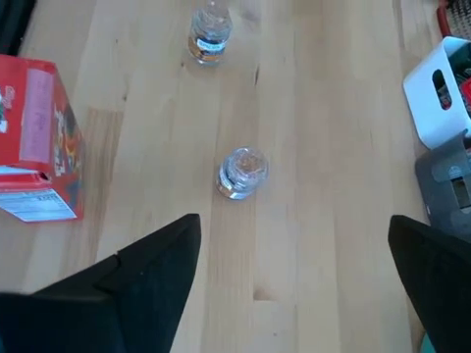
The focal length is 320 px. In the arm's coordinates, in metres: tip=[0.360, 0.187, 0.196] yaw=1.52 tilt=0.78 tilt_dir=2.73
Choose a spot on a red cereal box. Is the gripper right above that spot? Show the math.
Red cereal box: at (20, 146)
Going straight down, the gripper lands at: (202, 269)
Error right in the image ≈ -0.117 m
Error up in the image ≈ 0.048 m
Image right, in the arm's axes = (cos(yaw), sin(yaw)) = (cos(1.52), sin(1.52)) = (0.051, 0.999)
Image up, in the arm's axes = (-sin(yaw), cos(yaw)) = (-0.999, 0.051)
Move = error right × image right + error up × image up = -0.117 × (0.051, 0.999) + 0.048 × (-0.999, 0.051) = (-0.054, -0.114) m
Goal = tip + move = (0.360, 0.187) + (-0.054, -0.114) = (0.306, 0.073) m
Distance to move = √((-0.054)² + (-0.114)²) = 0.126 m
Lined up (within 0.02 m)? 0.126 ≥ 0.02, so no
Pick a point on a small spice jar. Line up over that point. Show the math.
Small spice jar: at (242, 173)
Going straight down, the gripper lands at: (202, 269)
Error right in the image ≈ 0.021 m
Error up in the image ≈ 0.078 m
Image right, in the arm's axes = (cos(yaw), sin(yaw)) = (cos(1.52), sin(1.52)) = (0.051, 0.999)
Image up, in the arm's axes = (-sin(yaw), cos(yaw)) = (-0.999, 0.051)
Move = error right × image right + error up × image up = 0.021 × (0.051, 0.999) + 0.078 × (-0.999, 0.051) = (-0.077, 0.025) m
Goal = tip + move = (0.360, 0.187) + (-0.077, 0.025) = (0.283, 0.212) m
Distance to move = √((-0.077)² + 0.025²) = 0.081 m
Lined up to begin with (within 0.02 m)? 0.081 ≥ 0.02, so no
